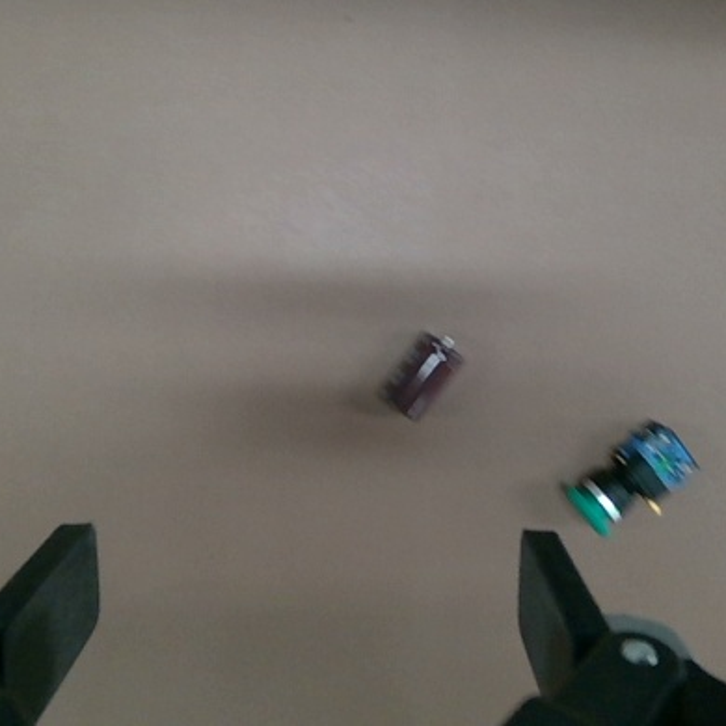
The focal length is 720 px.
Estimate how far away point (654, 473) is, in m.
0.457
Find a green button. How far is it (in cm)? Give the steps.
Location: (624, 479)
Edge pixels: (585, 519), (682, 443)
Apparent size = √((682 - 585)² + (519 - 443)²) = 123 px
Actual size ≈ 7.9 cm
Distance = focal length · actual size / apparent size = 720 · 7.9 / 123 = 46.2 cm
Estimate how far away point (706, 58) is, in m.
0.469
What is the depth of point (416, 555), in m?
0.487
